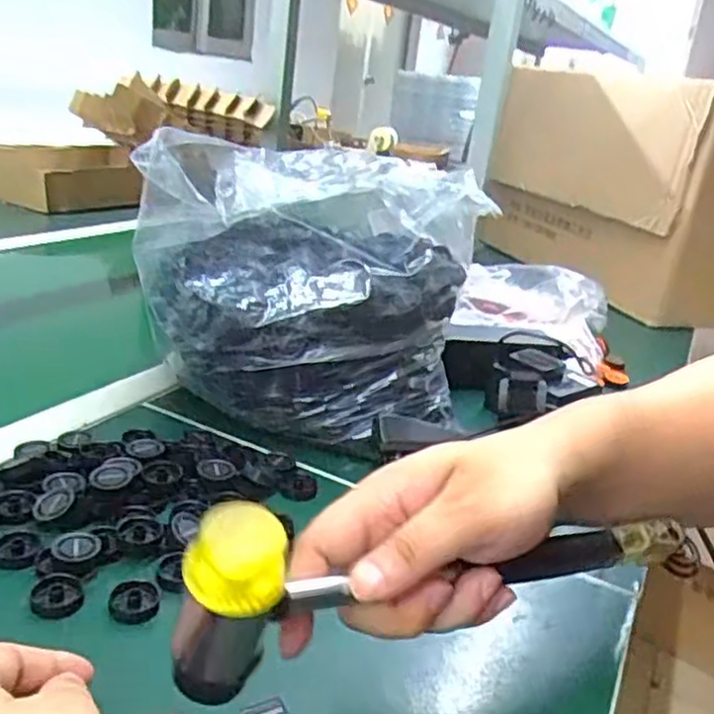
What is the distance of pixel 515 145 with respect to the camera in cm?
126.5

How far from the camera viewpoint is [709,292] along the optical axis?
3.437 feet

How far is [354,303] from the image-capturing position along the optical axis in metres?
0.51

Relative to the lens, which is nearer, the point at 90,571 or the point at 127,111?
the point at 90,571

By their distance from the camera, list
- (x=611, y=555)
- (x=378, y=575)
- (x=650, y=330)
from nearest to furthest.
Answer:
1. (x=378, y=575)
2. (x=611, y=555)
3. (x=650, y=330)

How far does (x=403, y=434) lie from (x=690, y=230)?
2.189ft

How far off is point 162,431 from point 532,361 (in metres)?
0.33

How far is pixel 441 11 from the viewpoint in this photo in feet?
5.85

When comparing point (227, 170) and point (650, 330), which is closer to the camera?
point (227, 170)

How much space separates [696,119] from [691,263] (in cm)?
19.3

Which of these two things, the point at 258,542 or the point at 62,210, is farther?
the point at 62,210

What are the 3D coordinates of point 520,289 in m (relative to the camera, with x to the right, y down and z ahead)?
(0.197, -0.081, 0.879)

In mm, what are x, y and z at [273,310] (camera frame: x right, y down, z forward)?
(-57, -32, 503)

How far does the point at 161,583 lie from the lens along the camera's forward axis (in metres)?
0.39

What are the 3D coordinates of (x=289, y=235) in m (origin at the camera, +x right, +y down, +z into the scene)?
(-0.056, -0.099, 0.600)

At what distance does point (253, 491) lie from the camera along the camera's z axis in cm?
49.0

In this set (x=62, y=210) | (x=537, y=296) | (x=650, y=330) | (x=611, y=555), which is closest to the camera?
(x=611, y=555)

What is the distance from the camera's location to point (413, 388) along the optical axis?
1.835ft

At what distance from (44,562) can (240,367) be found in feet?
0.61

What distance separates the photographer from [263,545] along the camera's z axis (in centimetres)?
25.3

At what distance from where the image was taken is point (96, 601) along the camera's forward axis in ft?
1.22

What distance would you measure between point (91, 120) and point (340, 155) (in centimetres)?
99.0

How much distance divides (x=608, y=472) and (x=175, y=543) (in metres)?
0.24
